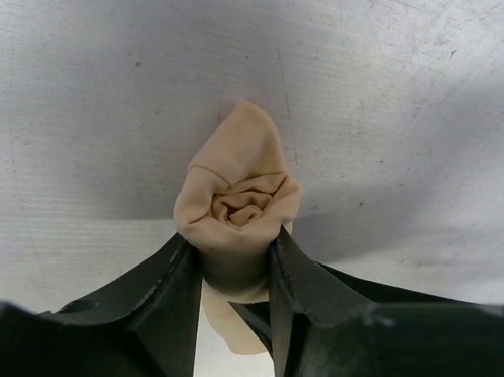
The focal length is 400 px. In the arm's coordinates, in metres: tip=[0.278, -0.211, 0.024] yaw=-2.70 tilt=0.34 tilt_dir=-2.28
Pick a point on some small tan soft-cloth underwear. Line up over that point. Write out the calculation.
Small tan soft-cloth underwear: at (239, 195)
Going straight down, the gripper lands at: (237, 227)
Error right in the picture ≈ 0.000 m
Error up in the picture ≈ 0.021 m
Picture right, in the arm's axes = (cos(yaw), sin(yaw)) = (cos(-2.70), sin(-2.70)) = (-0.904, -0.427)
Picture up, in the arm's axes = (-sin(yaw), cos(yaw)) = (0.427, -0.904)
Move = error right × picture right + error up × picture up = 0.000 × (-0.904, -0.427) + 0.021 × (0.427, -0.904) = (0.009, -0.019) m
Goal = tip + move = (0.278, -0.211) + (0.009, -0.019) = (0.287, -0.230) m
Length of the move = √(0.009² + (-0.019)²) = 0.021 m
Already lined up (within 0.02 m)? 0.021 ≥ 0.02, so no
